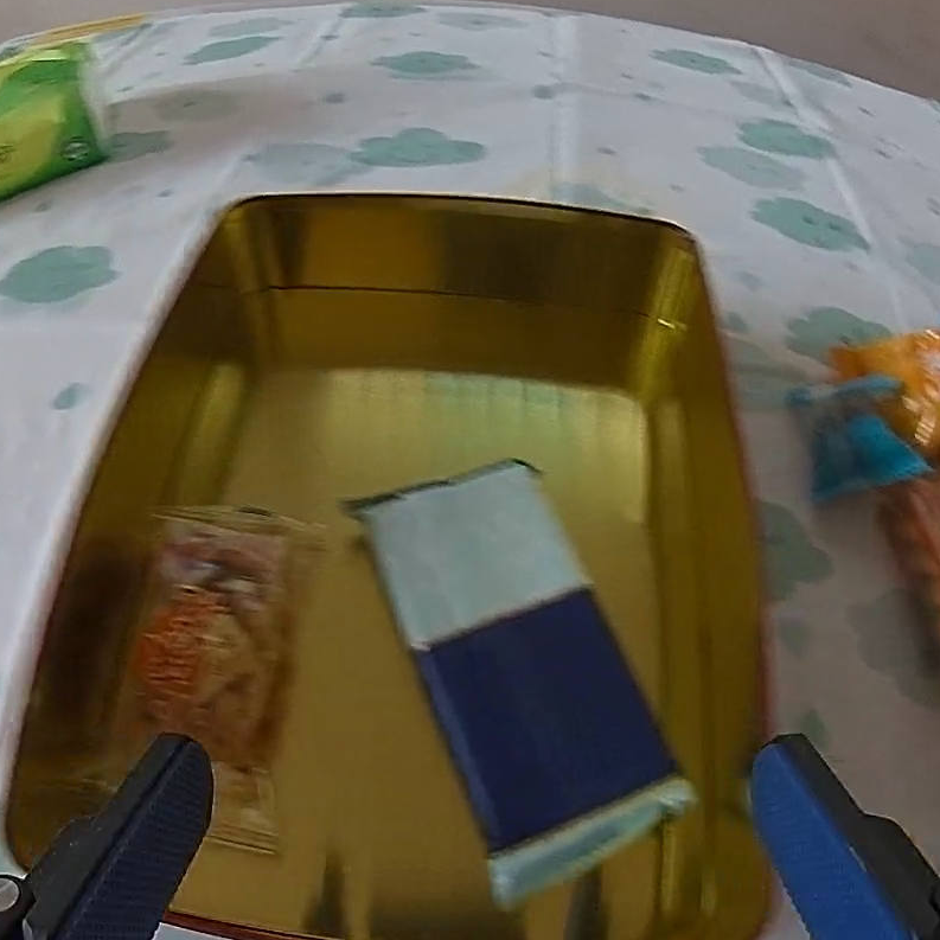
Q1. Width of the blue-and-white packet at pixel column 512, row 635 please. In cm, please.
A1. Approx. 5.3 cm

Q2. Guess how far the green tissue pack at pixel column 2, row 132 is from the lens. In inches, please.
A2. Approx. 11.7 in

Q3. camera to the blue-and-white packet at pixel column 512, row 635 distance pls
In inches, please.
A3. Approx. 7.7 in

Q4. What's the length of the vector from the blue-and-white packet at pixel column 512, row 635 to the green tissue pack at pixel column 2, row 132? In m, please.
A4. Approx. 0.390 m

